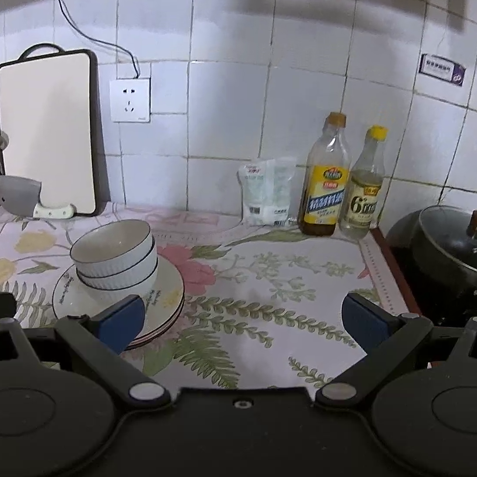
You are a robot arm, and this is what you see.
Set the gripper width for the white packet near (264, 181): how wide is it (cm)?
9.9cm

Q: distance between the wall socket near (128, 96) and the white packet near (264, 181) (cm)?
33.3cm

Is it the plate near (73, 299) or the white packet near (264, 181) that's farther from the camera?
The white packet

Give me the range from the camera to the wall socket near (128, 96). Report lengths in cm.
59.9cm

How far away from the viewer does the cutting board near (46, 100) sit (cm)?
57.3cm

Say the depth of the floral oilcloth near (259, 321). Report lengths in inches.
19.3in

